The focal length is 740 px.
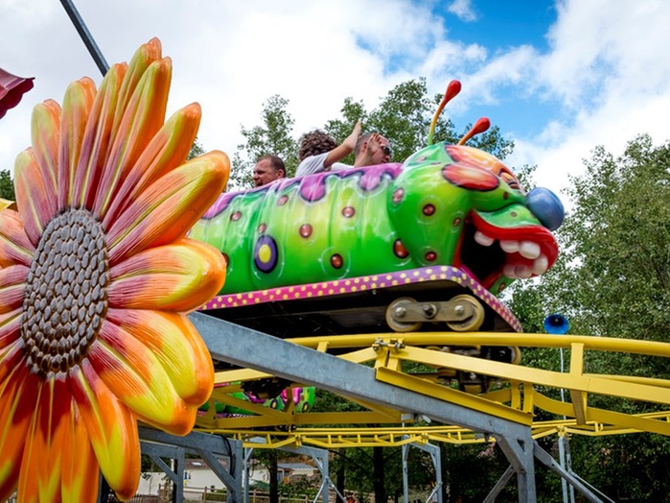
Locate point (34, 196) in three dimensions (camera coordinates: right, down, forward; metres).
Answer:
(-1.00, -0.18, 2.47)

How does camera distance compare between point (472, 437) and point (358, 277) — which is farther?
point (472, 437)

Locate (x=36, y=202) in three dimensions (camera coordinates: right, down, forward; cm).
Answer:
(-98, -16, 245)

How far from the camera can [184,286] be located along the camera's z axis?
1770 millimetres

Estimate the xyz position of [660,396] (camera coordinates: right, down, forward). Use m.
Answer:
(1.44, 0.64, 3.24)

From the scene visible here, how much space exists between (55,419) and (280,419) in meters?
4.36

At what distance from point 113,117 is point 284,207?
198cm

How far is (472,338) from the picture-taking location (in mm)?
3525

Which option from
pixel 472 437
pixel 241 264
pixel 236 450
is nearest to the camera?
pixel 241 264

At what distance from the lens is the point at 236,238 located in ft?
13.7

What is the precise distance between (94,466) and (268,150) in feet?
61.5

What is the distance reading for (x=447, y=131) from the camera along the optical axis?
1888 cm

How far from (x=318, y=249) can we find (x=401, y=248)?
0.45 meters

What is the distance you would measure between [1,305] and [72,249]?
1.56 feet

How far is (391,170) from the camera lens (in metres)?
3.95

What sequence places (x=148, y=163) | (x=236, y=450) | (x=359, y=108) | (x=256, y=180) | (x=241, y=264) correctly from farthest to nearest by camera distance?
1. (x=359, y=108)
2. (x=236, y=450)
3. (x=256, y=180)
4. (x=241, y=264)
5. (x=148, y=163)

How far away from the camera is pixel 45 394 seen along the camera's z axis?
209 cm

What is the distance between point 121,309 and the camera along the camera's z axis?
1890 mm

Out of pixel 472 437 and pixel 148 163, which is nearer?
pixel 148 163

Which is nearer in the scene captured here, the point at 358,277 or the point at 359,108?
the point at 358,277

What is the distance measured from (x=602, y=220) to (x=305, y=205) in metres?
16.8

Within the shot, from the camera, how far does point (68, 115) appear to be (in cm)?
239

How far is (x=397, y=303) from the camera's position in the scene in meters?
3.75
